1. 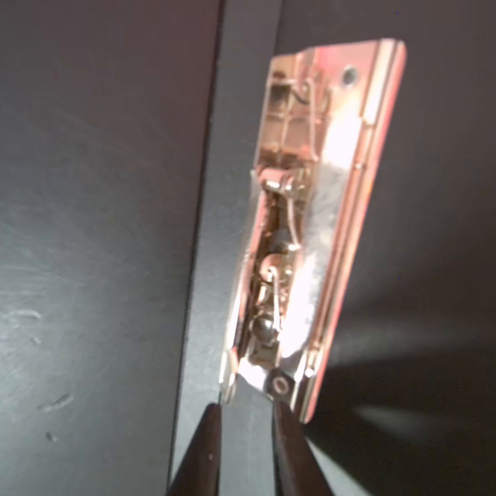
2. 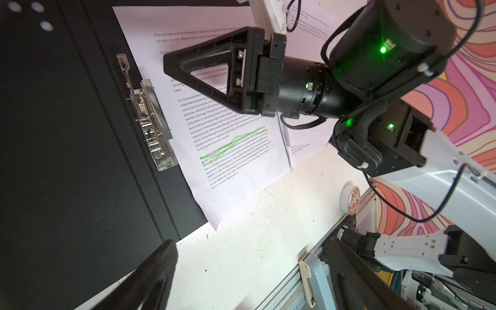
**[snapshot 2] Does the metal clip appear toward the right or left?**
left

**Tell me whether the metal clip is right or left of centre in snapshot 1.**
right

